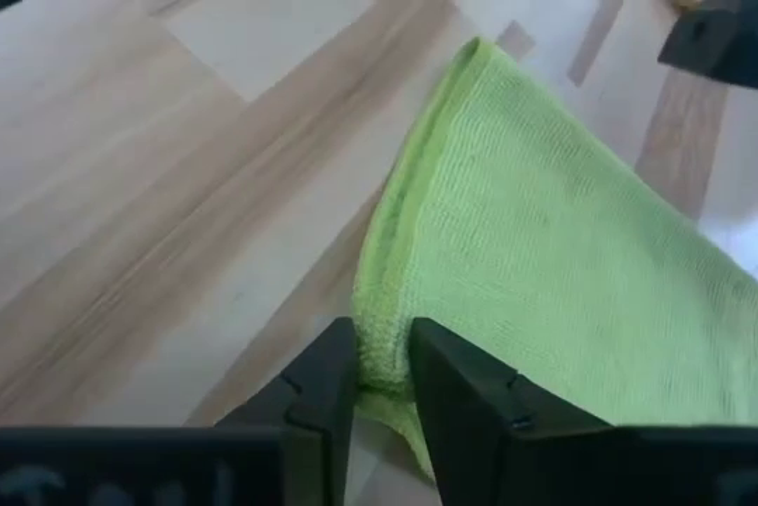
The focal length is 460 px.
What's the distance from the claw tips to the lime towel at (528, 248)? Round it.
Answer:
roughly 0.08 meters
